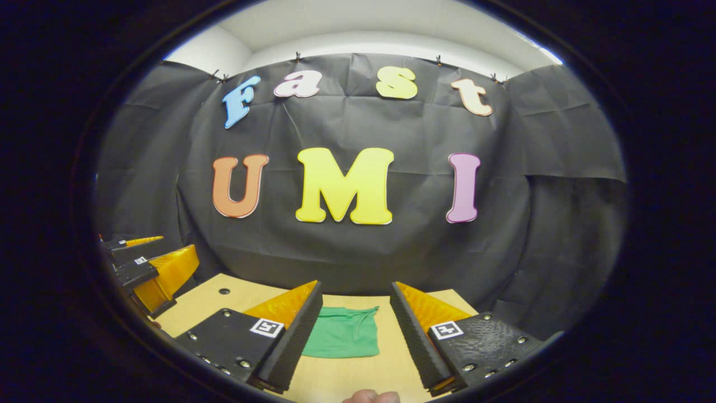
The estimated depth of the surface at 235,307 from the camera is 43 centimeters.
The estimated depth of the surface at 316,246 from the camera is 63 centimeters.
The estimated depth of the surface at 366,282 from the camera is 65 centimeters.
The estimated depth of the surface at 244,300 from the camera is 49 centimeters.
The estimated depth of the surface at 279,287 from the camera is 65 centimeters.
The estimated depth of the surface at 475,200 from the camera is 61 centimeters.
